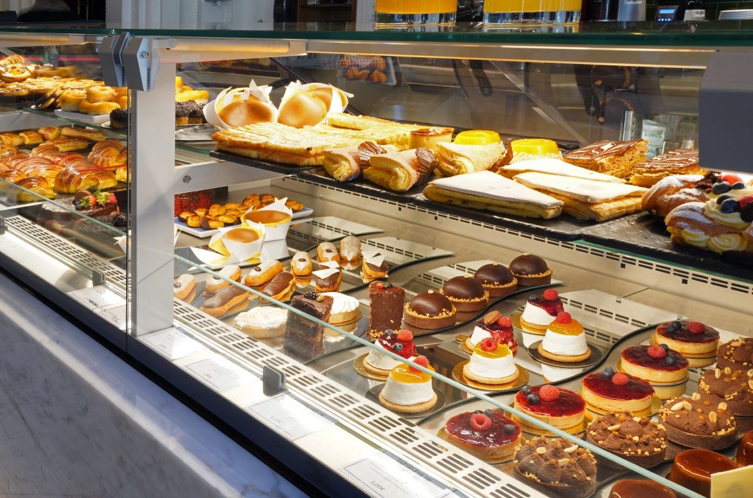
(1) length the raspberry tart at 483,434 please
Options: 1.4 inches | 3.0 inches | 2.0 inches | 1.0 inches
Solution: 3.0 inches
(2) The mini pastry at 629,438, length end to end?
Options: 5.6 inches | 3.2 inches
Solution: 3.2 inches
